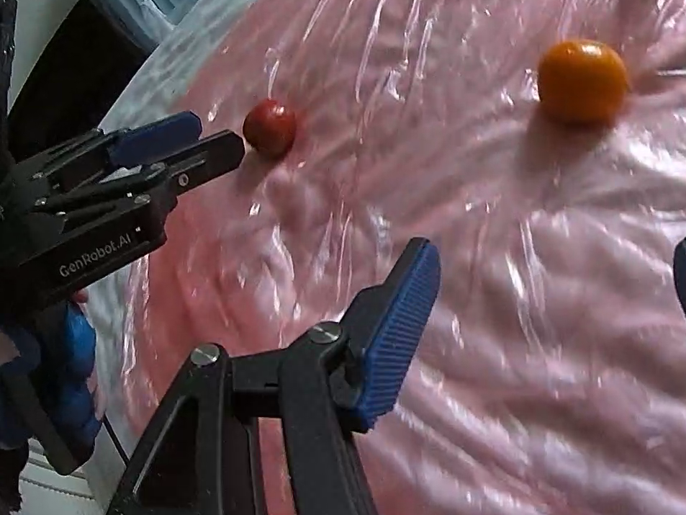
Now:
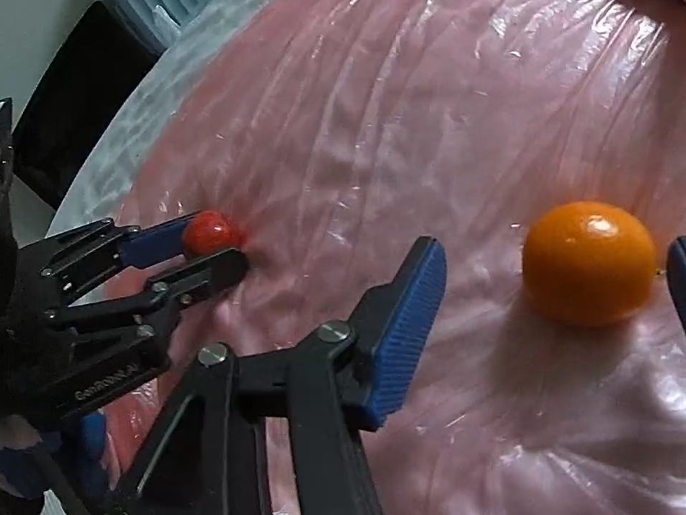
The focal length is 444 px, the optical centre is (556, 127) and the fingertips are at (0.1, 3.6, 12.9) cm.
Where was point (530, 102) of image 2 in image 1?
out of view
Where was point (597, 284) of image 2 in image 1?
[589, 81]
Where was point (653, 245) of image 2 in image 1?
[624, 67]
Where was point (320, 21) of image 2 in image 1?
out of view
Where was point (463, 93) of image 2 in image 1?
out of view
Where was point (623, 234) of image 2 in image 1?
[604, 54]
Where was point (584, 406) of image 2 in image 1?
[590, 172]
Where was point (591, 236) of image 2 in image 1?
[584, 52]
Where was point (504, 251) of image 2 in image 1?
[520, 87]
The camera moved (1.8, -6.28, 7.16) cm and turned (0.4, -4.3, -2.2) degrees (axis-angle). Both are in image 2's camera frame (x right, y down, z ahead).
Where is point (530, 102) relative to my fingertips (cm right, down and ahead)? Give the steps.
In image 1: out of view, so can't triangulate
Depth by eye ≈ 17.8 cm
Right of the camera = (x − centre x) × depth ÷ focal length = (530 − 556) × 17.8 ÷ 444 = -1.0 cm
Down from the camera = (y − centre y) × depth ÷ focal length = (102 − 127) × 17.8 ÷ 444 = -1.0 cm
From the fingertips = (right, down, depth) − fingertips = (-1.0, -1.0, 17.8) − (0.1, 3.6, 12.9) = (-1.1, -4.6, 4.9) cm
Between the fingers? no
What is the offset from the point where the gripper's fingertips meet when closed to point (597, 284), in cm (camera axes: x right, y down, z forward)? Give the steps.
In image 1: (589, 81)
Lens distortion: small
Corrected for the turn = (589, 81) rotated by (-0.4, 4.3, 2.2) degrees = (624, 86)
Disparity in y = 86 − 284 = -198 px
Pixels from centre = 86 − 127 = -41 px
Depth = (focal length × move down − pixels from centre × move ahead) ÷ disparity = (444 × (-6.28) − (-41) × 7.16) ÷ (-198) = (-2788.32 − (-293.56)) ÷ (-198) = -2494.76 ÷ (-198) = 12.6 cm
Right of the camera ≈ 1.2 cm
Down from the camera ≈ 4.7 cm
From the fingertips = (right, down, depth) − fingertips = (1.2, 4.7, 12.6) − (0.1, 3.6, 12.9) = (1.1, 1.1, -0.3) cm
Between the fingers? yes
